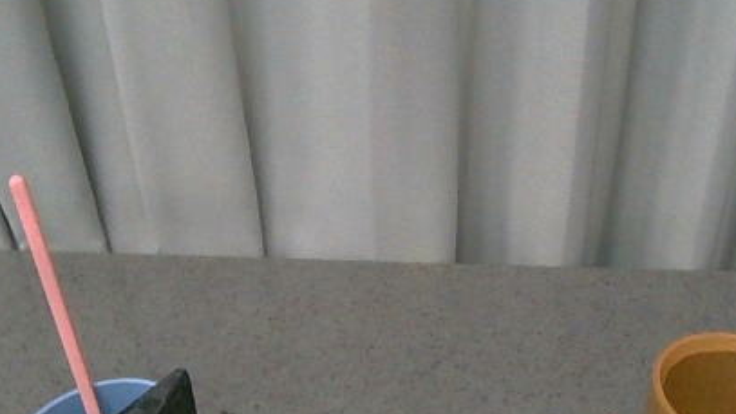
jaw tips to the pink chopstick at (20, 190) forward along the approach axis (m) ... 0.197
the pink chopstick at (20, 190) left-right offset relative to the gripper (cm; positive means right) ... -17.8
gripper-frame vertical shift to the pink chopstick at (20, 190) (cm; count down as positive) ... 7.0
